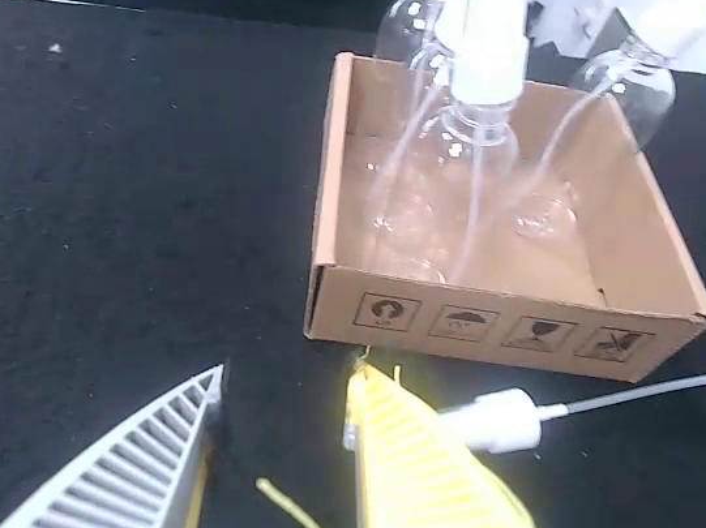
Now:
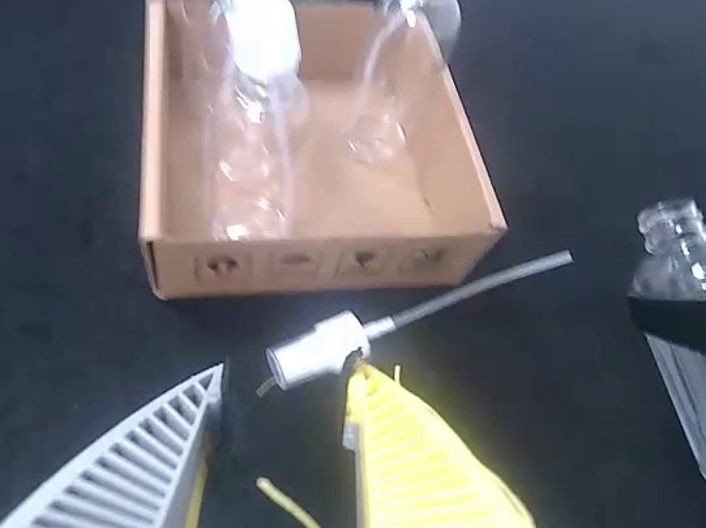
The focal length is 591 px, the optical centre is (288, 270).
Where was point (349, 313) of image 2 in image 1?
[519, 391]
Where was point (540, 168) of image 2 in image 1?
out of view
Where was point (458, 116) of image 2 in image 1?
[655, 199]
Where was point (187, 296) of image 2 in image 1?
[335, 340]
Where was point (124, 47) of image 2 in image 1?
[298, 105]
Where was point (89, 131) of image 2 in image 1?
[257, 171]
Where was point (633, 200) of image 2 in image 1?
out of view
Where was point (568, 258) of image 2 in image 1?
out of view
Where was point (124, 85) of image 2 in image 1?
[294, 137]
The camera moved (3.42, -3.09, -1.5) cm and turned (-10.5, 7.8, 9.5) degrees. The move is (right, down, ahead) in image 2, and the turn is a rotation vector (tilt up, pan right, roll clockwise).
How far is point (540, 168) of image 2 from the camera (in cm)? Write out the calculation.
Same point in image 1: out of view, so can't triangulate
Depth ≈ 35.4 cm
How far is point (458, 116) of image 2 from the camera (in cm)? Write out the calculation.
Same point in image 1: (655, 199)
Lens distortion: small
Corrected for the turn = (655, 199) rotated by (10.5, -7.8, -9.5) degrees = (541, 42)
Parallax in x = 541 - 458 = 83 px
Pixels from centre = 541 - 288 = 253 px
Depth = (focal length × move right - pixels from centre × move ahead) / parallax = (591 × 3.42 - 253 × (-1.5)) / 83 = (2021.22 - (-379.5)) / 83 = 2400.72 / 83 = 28.9 cm
